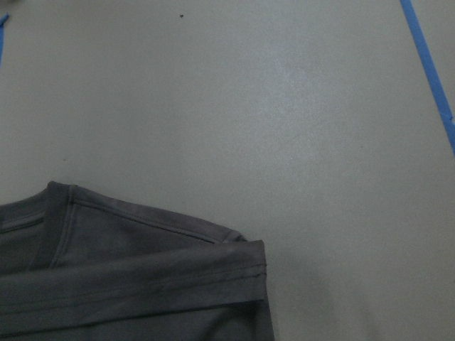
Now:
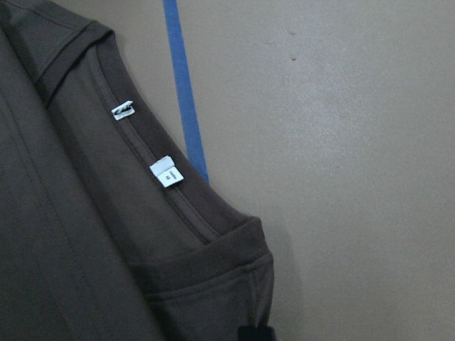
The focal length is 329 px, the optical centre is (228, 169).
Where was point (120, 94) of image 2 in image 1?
out of view
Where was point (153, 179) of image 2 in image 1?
out of view
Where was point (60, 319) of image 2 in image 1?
out of view
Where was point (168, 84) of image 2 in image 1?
out of view
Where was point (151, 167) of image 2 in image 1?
out of view
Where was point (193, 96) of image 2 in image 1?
out of view
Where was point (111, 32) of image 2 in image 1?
out of view
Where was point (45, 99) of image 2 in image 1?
out of view
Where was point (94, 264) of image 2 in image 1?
out of view
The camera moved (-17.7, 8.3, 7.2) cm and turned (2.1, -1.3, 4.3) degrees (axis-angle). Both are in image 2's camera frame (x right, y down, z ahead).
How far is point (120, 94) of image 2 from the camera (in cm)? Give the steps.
Match in image 1: out of view, so can't triangulate
Estimated depth ~ 21.8 cm
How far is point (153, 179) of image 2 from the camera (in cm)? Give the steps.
Match in image 1: out of view, so can't triangulate
Estimated depth ~ 19.3 cm
